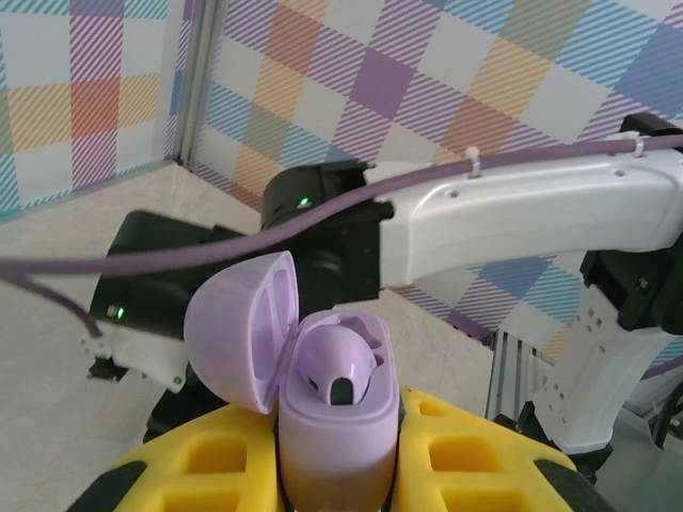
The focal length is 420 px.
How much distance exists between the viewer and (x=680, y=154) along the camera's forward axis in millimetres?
233

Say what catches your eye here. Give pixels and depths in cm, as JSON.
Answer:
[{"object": "lilac charging case", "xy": [333, 428], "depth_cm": 6.4}]

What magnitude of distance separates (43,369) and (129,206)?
32.3 centimetres

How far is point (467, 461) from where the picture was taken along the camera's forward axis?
0.072 meters

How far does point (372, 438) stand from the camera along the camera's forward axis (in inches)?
2.59

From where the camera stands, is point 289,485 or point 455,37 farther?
point 455,37

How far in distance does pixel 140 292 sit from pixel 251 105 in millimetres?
654

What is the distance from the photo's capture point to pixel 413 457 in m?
0.066

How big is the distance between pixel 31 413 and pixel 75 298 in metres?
0.156

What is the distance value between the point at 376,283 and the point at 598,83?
1.823 feet

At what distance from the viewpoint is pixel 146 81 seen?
0.717m

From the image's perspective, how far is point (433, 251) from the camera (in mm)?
232

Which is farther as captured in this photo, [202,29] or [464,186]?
[202,29]

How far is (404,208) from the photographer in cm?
21.4

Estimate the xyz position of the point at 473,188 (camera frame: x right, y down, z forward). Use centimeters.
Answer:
(7.4, -3.7, 22.4)

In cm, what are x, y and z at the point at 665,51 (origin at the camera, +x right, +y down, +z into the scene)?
(42.9, -26.8, 54.1)

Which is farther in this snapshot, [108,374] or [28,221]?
[28,221]

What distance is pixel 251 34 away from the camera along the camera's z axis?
2.436 feet
